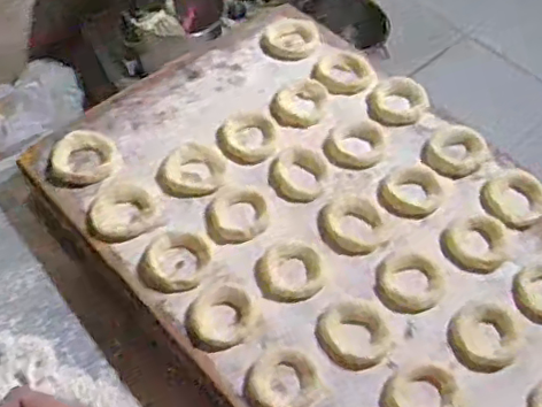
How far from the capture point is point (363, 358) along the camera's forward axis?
61.7 cm

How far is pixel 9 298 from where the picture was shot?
674mm

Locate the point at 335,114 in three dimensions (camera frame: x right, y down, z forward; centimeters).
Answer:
(7.2, -10.0, 78.1)

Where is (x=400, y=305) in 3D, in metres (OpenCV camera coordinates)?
(0.122, 0.098, 0.649)

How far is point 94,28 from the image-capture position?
1978 millimetres

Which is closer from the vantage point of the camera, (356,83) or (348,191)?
(348,191)

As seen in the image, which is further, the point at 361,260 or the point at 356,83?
the point at 356,83

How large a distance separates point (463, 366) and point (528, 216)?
19.8 centimetres

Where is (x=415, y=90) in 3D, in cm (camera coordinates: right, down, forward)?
(16.6, -13.1, 81.5)

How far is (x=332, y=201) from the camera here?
717mm

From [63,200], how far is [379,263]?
0.333m

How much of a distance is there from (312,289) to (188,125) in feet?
0.814

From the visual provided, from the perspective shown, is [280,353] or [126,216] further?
[126,216]

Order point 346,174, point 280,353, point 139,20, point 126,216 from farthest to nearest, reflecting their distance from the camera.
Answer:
point 139,20 → point 346,174 → point 126,216 → point 280,353

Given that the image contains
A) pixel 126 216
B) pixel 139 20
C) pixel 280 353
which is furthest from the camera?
pixel 139 20

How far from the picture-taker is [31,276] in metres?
0.694

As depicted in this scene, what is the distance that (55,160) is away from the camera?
0.720 m

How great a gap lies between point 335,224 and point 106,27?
149.6 cm

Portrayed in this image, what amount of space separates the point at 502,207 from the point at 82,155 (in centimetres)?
45.5

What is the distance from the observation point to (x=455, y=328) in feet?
2.098

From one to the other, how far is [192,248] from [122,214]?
8.3 cm

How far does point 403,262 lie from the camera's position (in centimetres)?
67.1

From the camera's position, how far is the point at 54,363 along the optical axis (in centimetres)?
63.6
